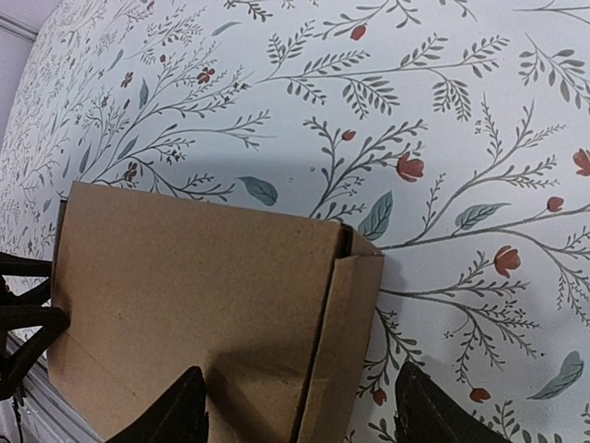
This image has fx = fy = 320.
- the point at x=137, y=90 distance from viewpoint: 222 mm
- estimated depth of the point at x=398, y=311: 122 mm
- the point at x=310, y=186 vs the point at x=502, y=360 nearer camera: The point at x=502, y=360
- est. distance the point at x=310, y=186 to the point at x=502, y=360: 116 mm
- nearest to cam (the point at x=361, y=305|the point at x=150, y=89): The point at x=361, y=305
